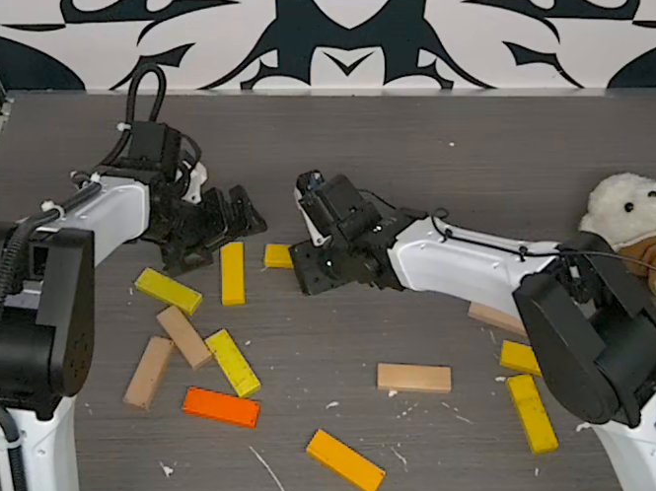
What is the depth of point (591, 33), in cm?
119.3
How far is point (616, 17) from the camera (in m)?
1.17
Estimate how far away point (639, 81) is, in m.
1.27
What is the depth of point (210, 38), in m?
1.19
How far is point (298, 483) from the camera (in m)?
0.85
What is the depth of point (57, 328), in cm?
54.8
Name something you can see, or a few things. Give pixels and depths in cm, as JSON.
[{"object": "amber orange block", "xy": [349, 465], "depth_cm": 85.3}, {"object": "natural wood block tilted", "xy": [180, 328], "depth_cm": 95.8}, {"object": "natural wood block", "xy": [142, 387], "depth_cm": 90.6}, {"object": "natural wood block", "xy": [390, 375], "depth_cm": 91.8}, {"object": "yellow block right long", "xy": [540, 434], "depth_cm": 87.2}, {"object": "red orange block", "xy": [200, 401], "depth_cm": 90.0}]
